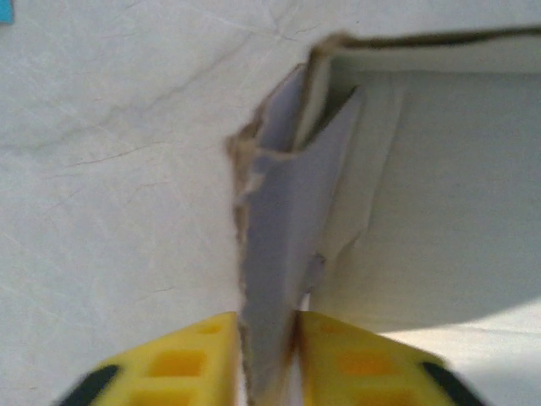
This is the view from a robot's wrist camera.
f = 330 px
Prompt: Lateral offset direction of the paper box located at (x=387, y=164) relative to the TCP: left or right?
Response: Right.

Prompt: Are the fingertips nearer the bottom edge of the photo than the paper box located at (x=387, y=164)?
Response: Yes.

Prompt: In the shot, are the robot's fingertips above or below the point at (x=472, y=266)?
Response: Below.

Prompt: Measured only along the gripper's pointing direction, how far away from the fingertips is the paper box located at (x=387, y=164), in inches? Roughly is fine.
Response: 2 in.

